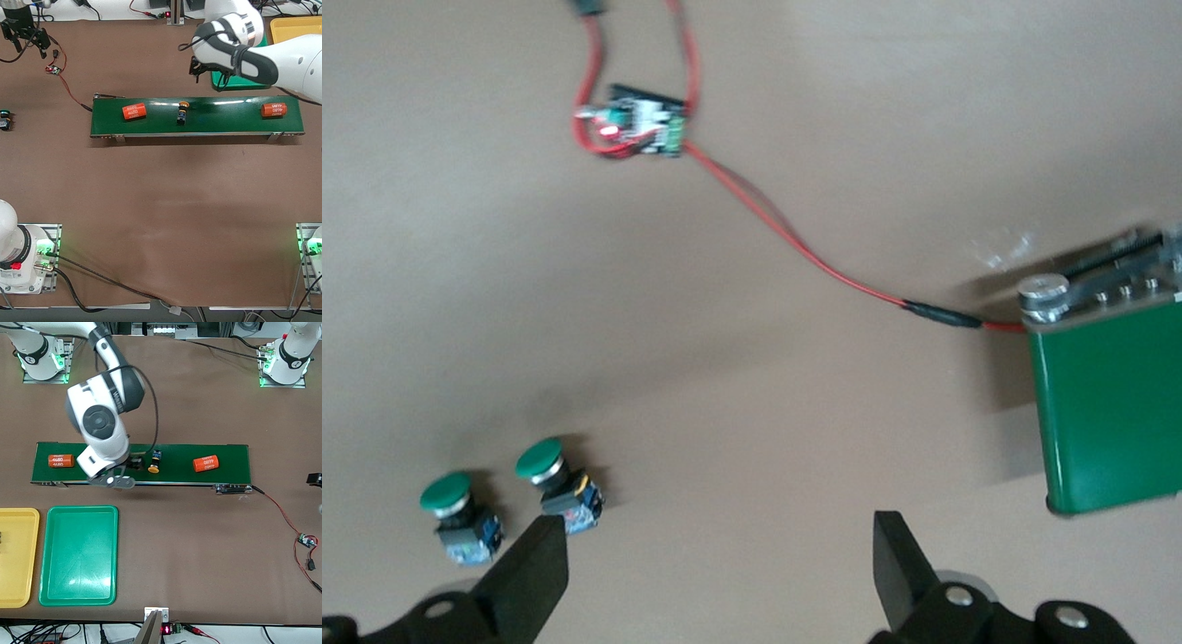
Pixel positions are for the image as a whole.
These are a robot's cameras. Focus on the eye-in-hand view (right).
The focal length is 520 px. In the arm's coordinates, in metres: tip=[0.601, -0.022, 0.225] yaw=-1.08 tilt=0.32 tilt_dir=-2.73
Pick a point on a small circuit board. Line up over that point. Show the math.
Small circuit board: pixel (638, 124)
Where the gripper would land: (748, 287)
Error right in the image ≈ -0.066 m
Error up in the image ≈ 0.112 m
Image right, in the arm's axes = (cos(yaw), sin(yaw)) = (cos(-1.08), sin(-1.08)) = (0.471, -0.882)
Image up, in the arm's axes = (-sin(yaw), cos(yaw)) = (0.882, 0.471)
Move = error right · image right + error up · image up = -0.066 · (0.471, -0.882) + 0.112 · (0.882, 0.471) = (0.068, 0.111) m
New position = tip + move = (0.601, -0.022) + (0.068, 0.111) = (0.669, 0.089) m
Distance to move = √(0.068² + 0.111²) = 0.130 m
Already lined up (within 0.02 m)? 0.130 ≥ 0.02, so no
